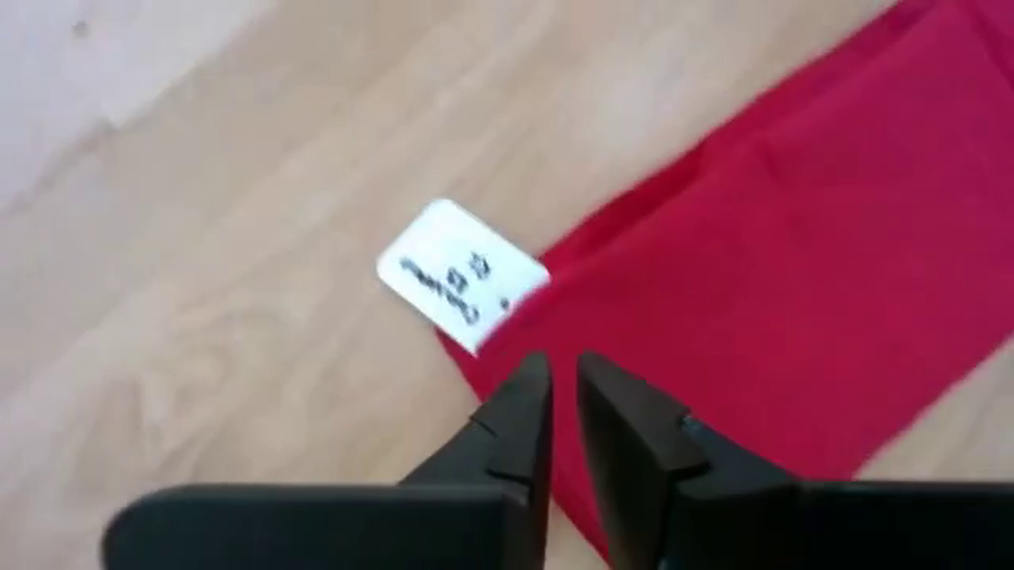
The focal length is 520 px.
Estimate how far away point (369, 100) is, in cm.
19.1
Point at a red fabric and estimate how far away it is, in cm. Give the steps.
Pixel: (792, 271)
Edge pixels: (703, 139), (907, 426)
Span in pixels = √((907 - 703)² + (426 - 139)²) = 352 px
Real span ≈ 13.1 cm
Depth = focal length × real span / span in pixels = 520 × 13.1 / 352 = 19.4 cm
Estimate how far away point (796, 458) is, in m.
0.181
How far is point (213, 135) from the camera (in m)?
0.183
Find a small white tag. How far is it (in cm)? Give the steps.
Pixel: (461, 296)
Edge pixels: (406, 228), (511, 313)
Span in pixels = √((511 - 406)² + (313 - 228)²) = 135 px
Real span ≈ 4.8 cm
Depth = focal length × real span / span in pixels = 520 × 4.8 / 135 = 18.5 cm
